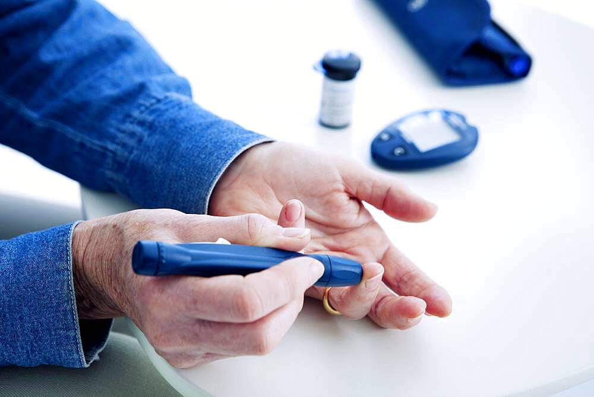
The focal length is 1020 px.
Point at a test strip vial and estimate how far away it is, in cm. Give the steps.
Pixel: (338, 88)
Edge pixels: (333, 128), (342, 51)
Apparent size = sqrt((342 - 333)^2 + (128 - 51)^2) = 78 px
Actual size ≈ 4.9 cm
Distance = focal length * actual size / apparent size = 1020 * 4.9 / 78 = 64.1 cm
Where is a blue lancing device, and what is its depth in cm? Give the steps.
Pixel: (231, 262)
Edge pixels: (132, 255), (362, 269)
Apparent size = sqrt((362 - 132)^2 + (269 - 255)^2) = 230 px
Actual size ≈ 10.1 cm
Distance = focal length * actual size / apparent size = 1020 * 10.1 / 230 = 44.8 cm
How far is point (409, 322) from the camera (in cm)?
50.0
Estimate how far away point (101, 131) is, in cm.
59.0
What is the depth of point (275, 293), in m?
0.447
